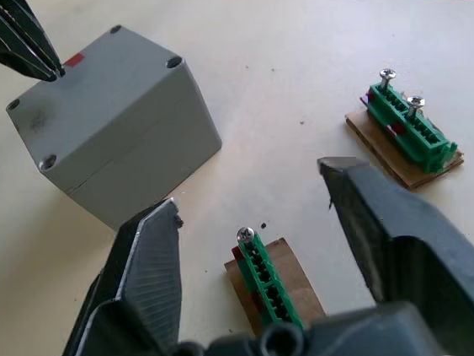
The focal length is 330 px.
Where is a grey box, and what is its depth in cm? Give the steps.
Pixel: (117, 131)
Edges: (49, 178), (190, 73)
Span in pixels = sqrt((190 - 49)^2 + (178 - 73)^2) = 176 px
Real span ≈ 7.1 cm
Distance = focal length * real span / span in pixels = 330 * 7.1 / 176 = 13.3 cm
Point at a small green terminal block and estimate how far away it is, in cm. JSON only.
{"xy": [273, 302], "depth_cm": 11.0}
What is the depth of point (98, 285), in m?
0.07
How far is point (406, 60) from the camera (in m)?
0.19
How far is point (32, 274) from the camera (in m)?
0.17
